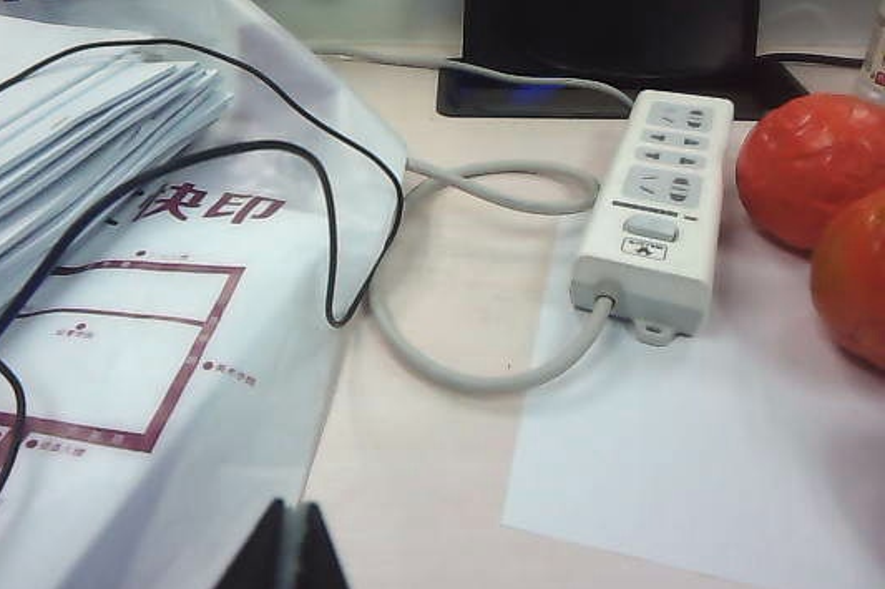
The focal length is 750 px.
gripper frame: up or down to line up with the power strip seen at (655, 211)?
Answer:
down
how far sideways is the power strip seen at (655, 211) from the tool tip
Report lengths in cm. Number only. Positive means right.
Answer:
14.1
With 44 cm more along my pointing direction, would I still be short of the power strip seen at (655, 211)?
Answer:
Nope.
